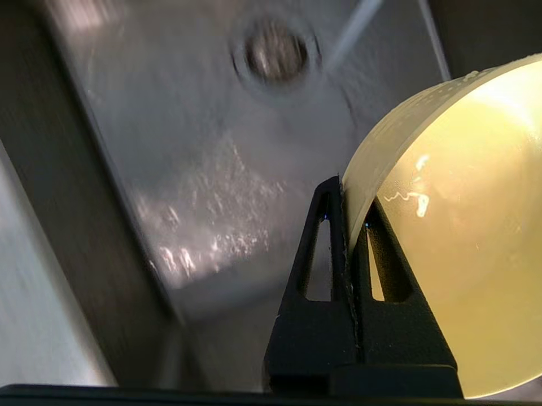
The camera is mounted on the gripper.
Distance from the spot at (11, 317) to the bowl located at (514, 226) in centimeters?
Looks like 27.0cm.

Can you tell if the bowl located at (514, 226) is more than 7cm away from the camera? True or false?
True

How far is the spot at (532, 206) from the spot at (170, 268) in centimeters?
Approximately 36.3cm.

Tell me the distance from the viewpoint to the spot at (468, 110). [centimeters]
The camera is 14.4cm from the spot at (468, 110).

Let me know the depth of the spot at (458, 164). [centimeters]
Roughly 15.5cm from the viewpoint.

